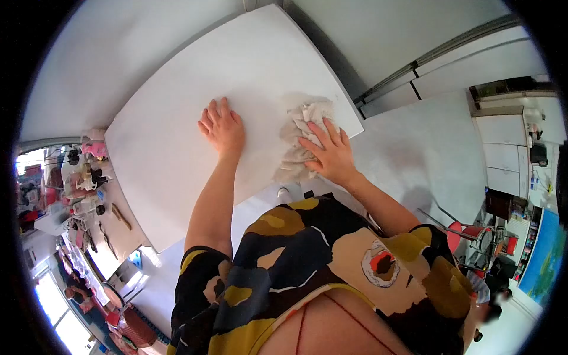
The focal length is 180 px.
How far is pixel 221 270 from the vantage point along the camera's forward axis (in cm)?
22.2

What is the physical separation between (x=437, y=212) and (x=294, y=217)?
6.216ft

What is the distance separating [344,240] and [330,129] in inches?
10.85

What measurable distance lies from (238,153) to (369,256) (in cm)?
34.2

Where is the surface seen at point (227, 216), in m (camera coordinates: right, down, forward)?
(-0.125, 0.057, 0.321)

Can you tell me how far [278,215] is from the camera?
37.2 cm

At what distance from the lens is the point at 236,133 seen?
403mm

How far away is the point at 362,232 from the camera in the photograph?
267mm

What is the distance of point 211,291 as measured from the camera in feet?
0.59

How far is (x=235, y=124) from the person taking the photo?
0.41 metres

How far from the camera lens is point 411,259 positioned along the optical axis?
228 mm

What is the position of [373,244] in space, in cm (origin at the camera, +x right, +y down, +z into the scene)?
(11.7, 8.6, 23.9)

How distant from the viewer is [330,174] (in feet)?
1.39

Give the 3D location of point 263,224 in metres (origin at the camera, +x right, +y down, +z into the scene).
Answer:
(-0.059, 0.074, 0.345)

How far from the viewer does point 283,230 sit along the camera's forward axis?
32.8 cm
